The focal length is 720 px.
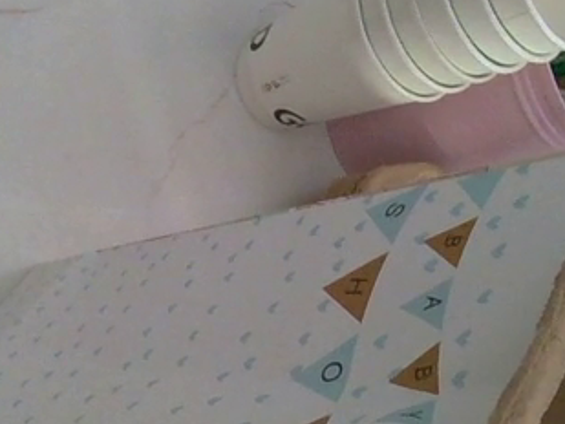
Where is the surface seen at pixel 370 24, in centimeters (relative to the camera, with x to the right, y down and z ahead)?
(4.2, -9.2, 36.8)

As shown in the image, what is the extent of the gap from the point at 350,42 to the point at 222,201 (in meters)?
0.118

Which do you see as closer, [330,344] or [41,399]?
[330,344]

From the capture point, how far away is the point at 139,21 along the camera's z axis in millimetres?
409

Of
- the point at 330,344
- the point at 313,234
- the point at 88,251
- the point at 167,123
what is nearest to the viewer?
the point at 330,344

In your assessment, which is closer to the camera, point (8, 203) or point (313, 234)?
point (313, 234)

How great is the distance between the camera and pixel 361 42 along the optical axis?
1.225 ft

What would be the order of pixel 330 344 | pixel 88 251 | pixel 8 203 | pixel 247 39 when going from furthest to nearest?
pixel 247 39
pixel 88 251
pixel 8 203
pixel 330 344

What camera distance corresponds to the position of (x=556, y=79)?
1.415 feet

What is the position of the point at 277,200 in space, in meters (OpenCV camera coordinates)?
(-0.004, -0.007, 0.462)

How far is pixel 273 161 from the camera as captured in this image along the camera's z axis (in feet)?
1.522

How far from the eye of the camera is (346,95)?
40.8 centimetres

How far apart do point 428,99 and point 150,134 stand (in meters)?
0.152

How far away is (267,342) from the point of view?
0.506ft

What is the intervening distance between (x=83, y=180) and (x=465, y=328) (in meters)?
0.276

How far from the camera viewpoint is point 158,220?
394 millimetres

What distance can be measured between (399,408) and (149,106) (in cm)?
31.3

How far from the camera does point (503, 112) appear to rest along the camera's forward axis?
1.395 ft

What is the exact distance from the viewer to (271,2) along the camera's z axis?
48.8cm

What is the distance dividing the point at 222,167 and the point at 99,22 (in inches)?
4.24

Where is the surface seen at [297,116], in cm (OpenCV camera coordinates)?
(0.8, -5.7, 44.2)

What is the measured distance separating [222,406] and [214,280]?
0.179 feet

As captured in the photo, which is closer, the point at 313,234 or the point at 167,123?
the point at 313,234
